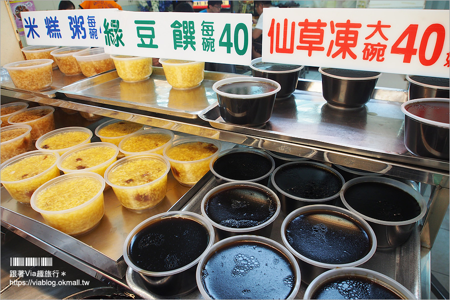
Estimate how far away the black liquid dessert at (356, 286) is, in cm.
43.1
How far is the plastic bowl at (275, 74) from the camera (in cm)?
63.4
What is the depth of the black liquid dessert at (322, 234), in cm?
50.2
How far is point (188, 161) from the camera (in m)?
0.718
